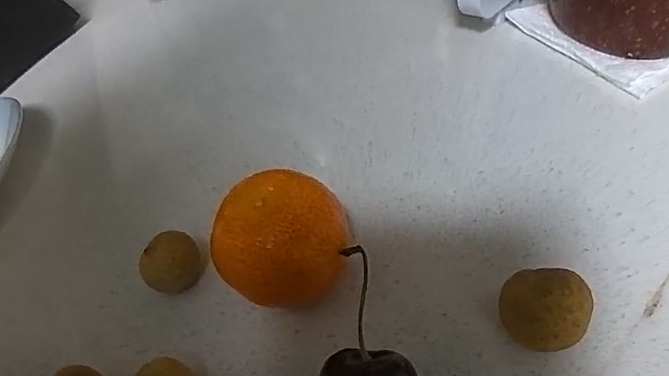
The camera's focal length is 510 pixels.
Question: How far back from the lens is the stem, in millimeters? No need to be exact.
Answer: 159 millimeters

Question: teleop here, will the orange seen at (x=280, y=233) fit between the pads at 80 millimeters open?
Answer: yes

Question: How much distance separates the camera from the orange seen at (x=280, y=233), in millimeters? No need to be exact.
Answer: 148 millimeters

